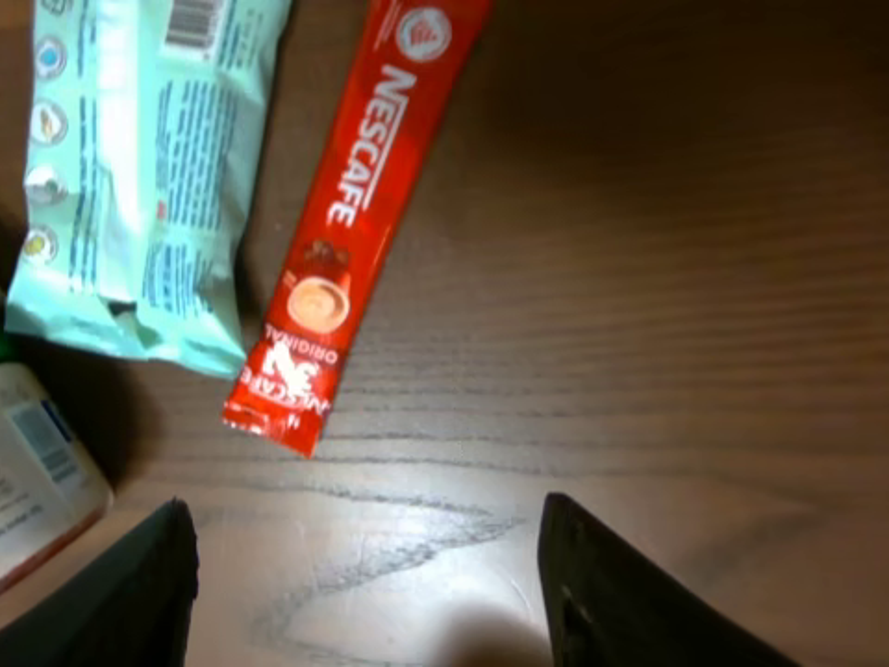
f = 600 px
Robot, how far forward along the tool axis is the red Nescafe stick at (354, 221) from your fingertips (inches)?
4.1

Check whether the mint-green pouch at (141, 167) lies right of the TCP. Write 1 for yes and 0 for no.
0

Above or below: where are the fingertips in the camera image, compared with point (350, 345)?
below

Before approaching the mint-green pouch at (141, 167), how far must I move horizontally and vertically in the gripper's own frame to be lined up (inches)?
left: 2.5, then up: 1.6

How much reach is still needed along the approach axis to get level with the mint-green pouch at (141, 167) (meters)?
0.108

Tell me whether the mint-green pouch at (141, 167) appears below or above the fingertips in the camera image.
above

